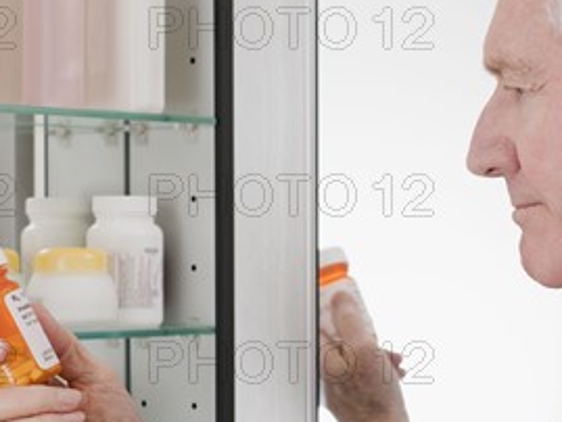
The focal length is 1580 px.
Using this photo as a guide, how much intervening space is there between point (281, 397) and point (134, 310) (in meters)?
0.17

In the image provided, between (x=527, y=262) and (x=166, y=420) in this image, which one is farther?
(x=166, y=420)

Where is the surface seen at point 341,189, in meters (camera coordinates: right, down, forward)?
(0.05, -0.02, 1.24)

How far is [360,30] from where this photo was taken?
4.03ft

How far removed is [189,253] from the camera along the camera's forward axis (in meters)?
1.37

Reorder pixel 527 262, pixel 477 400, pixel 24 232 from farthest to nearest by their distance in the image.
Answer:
pixel 24 232, pixel 477 400, pixel 527 262

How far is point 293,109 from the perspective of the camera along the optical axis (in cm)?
126

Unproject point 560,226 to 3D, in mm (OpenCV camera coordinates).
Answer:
(171, 9, 961)

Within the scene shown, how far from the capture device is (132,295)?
137 cm

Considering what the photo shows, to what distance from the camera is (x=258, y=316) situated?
1285 mm

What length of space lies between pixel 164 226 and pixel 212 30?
18 cm

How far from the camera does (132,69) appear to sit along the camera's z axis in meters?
1.35

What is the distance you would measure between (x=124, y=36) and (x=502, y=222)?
1.22 feet

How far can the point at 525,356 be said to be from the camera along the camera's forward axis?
3.86ft

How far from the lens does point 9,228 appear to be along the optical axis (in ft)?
4.75

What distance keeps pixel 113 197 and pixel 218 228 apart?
0.39 ft

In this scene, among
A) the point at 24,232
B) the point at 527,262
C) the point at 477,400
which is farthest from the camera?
the point at 24,232

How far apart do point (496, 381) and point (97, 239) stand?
40 cm

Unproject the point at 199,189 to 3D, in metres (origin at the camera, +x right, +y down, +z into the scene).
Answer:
(-0.07, -0.02, 1.35)

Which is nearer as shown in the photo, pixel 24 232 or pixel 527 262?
pixel 527 262

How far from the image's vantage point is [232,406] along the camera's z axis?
4.29ft

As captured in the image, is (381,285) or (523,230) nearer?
(523,230)

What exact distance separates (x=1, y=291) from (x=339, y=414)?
0.32m
